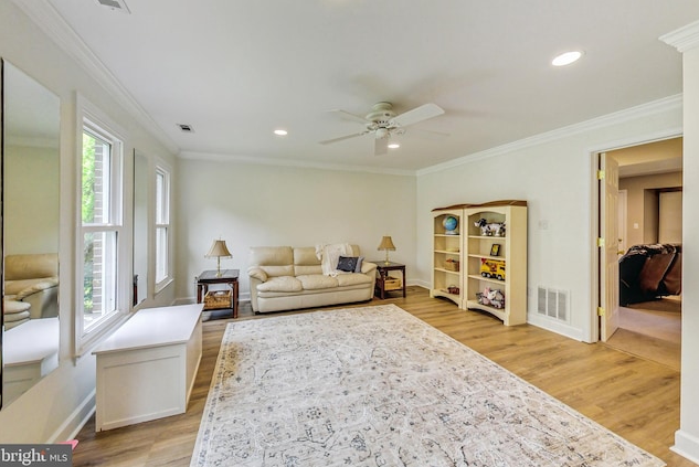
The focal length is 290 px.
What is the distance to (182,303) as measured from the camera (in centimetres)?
464

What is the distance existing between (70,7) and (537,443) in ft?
11.9

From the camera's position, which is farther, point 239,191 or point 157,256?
point 239,191

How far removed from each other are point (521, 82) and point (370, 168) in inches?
141

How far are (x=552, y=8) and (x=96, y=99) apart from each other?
310 cm

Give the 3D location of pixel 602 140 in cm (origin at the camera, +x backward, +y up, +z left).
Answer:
(-309, 99, -271)

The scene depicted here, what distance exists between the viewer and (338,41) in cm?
180

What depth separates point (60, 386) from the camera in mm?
1743

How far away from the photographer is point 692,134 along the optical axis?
1.68 meters

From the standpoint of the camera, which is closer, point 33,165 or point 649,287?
point 33,165

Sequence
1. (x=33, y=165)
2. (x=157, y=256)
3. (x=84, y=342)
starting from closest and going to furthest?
(x=33, y=165)
(x=84, y=342)
(x=157, y=256)

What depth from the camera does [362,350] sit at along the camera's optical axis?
2.97m

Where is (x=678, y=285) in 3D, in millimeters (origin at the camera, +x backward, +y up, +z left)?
(-4850, -874, -5533)

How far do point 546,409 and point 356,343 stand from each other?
5.62 feet

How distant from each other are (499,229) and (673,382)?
2.21 meters

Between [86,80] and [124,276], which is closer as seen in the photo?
[86,80]

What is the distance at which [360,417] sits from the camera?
1946 millimetres

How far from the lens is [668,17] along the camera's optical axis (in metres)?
1.58

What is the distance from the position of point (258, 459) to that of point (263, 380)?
33.0 inches

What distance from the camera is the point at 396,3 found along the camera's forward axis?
59.0 inches

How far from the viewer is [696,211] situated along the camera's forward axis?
166 cm

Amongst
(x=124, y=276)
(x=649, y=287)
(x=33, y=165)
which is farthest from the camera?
(x=649, y=287)

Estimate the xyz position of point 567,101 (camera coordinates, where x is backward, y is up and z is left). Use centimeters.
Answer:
(-266, 122, -201)
